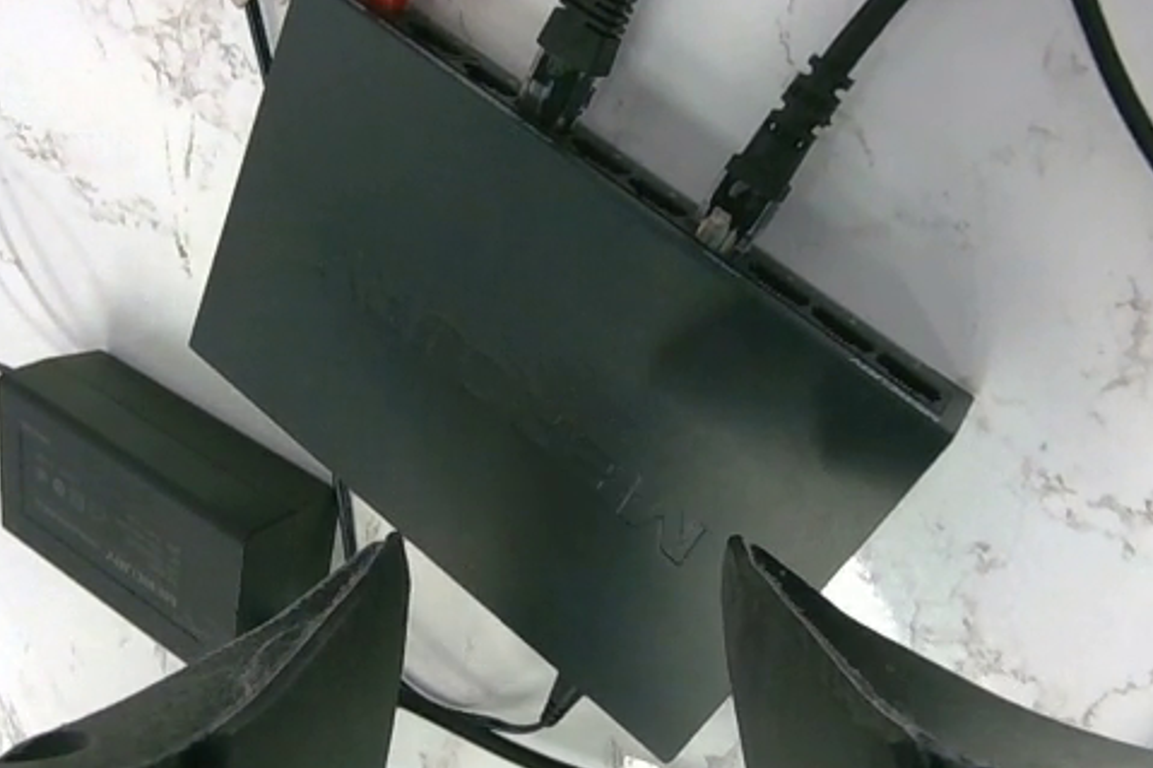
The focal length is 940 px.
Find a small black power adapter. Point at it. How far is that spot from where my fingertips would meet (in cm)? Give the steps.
Where the fingertips would meet: pixel (561, 567), depth ≈ 14.9 cm
Small black power adapter: pixel (188, 528), depth ≈ 25.0 cm
Forward = object depth - fingertip depth = 25.0 - 14.9 = 10.1 cm
Right of the fingertips ≈ -10.1 cm
Down from the fingertips ≈ 0.4 cm
Total distance = sqrt(forward^2 + right^2 + down^2) = sqrt(10.1^2 + (-10.1)^2 + 0.4^2) = 14.3 cm
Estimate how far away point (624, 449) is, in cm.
18.8
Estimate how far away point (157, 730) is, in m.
0.078
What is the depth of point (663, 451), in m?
0.184
